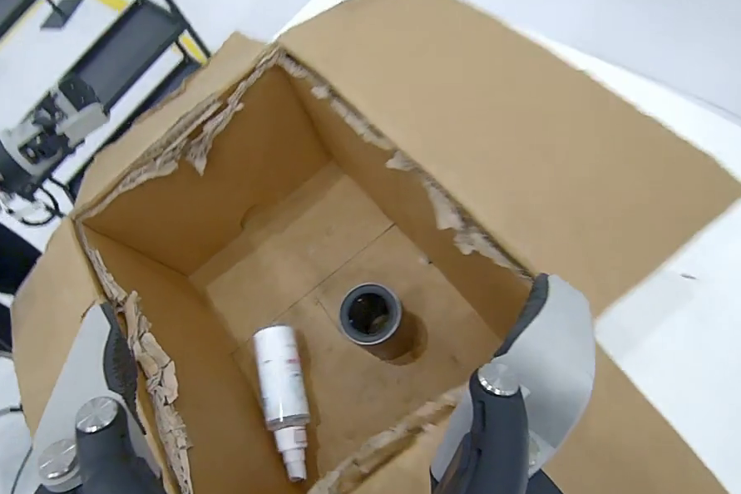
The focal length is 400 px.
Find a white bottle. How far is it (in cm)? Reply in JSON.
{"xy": [279, 377], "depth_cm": 36.5}
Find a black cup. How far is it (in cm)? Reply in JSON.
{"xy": [367, 316], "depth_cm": 34.1}
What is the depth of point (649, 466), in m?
0.160
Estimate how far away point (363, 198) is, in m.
0.433
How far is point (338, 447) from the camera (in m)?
0.360
